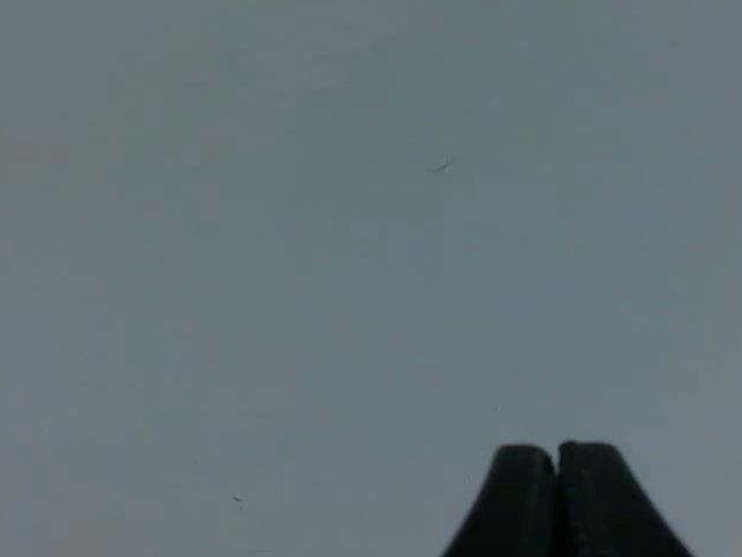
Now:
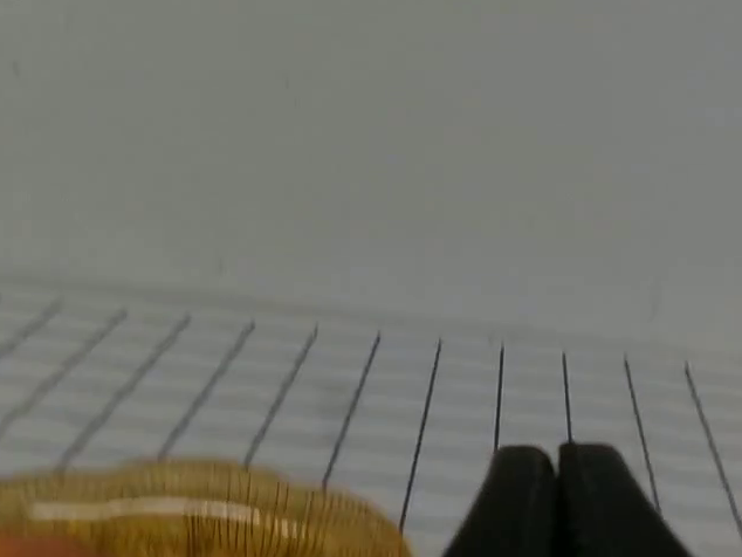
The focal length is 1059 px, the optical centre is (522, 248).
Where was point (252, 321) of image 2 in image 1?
out of view
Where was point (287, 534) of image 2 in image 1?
out of view
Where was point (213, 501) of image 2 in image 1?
out of view
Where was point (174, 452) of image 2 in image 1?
out of view
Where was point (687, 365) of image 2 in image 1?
out of view
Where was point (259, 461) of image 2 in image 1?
out of view
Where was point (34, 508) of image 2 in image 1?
out of view
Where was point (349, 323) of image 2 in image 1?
out of view
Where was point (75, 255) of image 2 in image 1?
out of view
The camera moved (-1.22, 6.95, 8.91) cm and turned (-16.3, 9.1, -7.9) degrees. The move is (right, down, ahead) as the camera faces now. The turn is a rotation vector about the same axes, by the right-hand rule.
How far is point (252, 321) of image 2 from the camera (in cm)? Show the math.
Same point in image 1: out of view, so can't triangulate
Depth by eye ≈ 75.8 cm
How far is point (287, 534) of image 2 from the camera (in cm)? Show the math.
Same point in image 1: out of view, so can't triangulate
Depth by eye ≈ 49.0 cm
